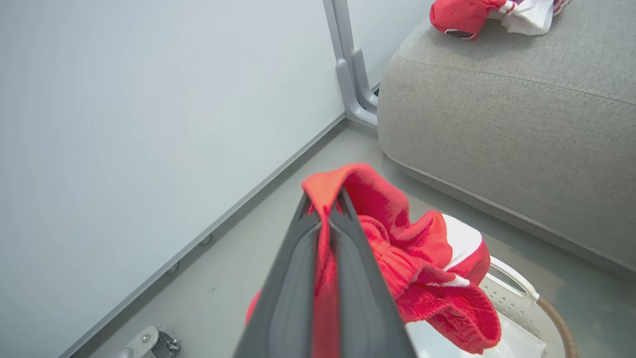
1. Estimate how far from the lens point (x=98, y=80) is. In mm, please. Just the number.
355
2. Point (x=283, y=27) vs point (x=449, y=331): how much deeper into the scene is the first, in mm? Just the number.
324
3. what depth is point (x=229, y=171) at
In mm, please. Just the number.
582
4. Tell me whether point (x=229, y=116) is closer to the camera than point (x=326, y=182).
No
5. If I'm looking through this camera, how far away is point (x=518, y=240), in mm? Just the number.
486
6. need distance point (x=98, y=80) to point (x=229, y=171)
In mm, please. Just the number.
288
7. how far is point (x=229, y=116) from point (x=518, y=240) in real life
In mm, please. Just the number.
670
